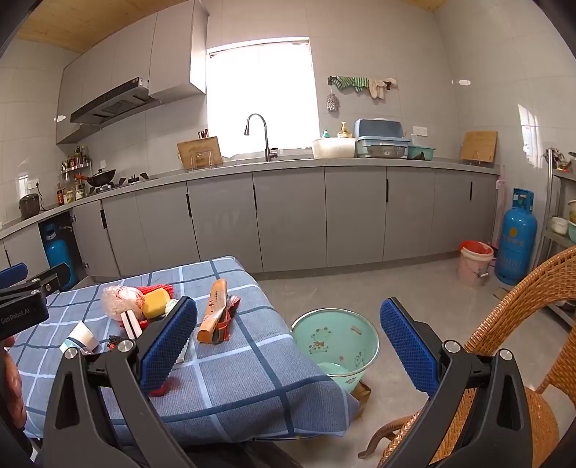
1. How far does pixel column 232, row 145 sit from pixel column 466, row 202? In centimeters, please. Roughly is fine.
197 cm or so.
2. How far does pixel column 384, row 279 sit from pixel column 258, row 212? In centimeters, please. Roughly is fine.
94 cm or so.
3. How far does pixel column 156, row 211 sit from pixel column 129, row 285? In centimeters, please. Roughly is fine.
94 cm or so.
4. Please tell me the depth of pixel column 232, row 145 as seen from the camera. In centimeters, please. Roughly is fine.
About 177 cm.
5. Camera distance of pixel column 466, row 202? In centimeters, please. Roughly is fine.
Roughly 136 cm.
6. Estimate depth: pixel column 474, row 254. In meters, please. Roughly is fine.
1.05 m.
